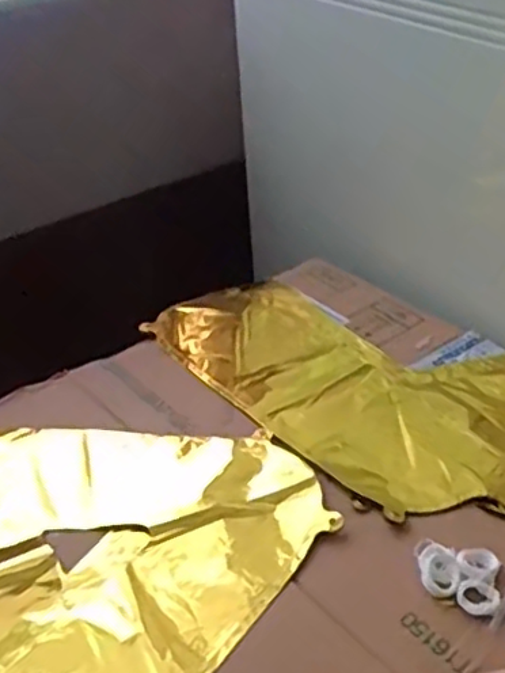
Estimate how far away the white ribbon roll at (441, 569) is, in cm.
51.7
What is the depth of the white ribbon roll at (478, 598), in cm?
50.0
